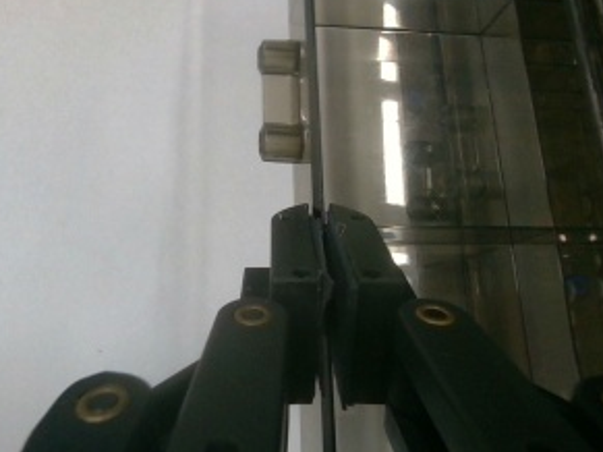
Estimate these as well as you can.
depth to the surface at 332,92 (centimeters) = 22
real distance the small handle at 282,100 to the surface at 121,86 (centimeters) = 13
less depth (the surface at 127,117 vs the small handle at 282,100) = small handle at 282,100
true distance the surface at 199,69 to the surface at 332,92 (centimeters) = 7
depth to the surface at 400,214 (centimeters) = 21
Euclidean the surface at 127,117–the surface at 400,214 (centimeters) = 13
